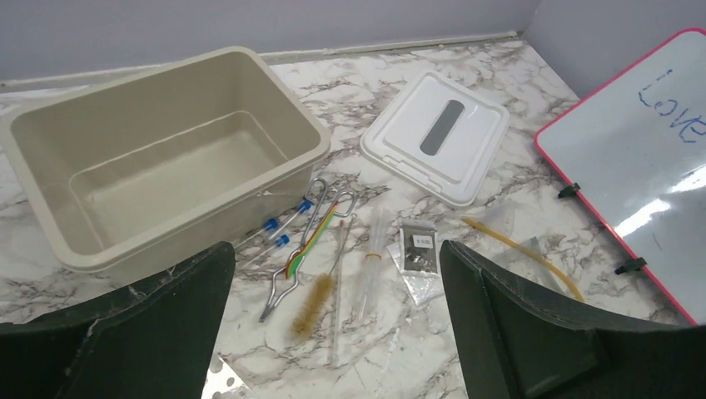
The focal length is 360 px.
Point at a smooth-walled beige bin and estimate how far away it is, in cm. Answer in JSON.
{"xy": [165, 157], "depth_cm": 52.5}
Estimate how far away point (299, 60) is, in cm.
71.7
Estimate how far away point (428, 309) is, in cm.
49.3
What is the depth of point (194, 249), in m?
0.431
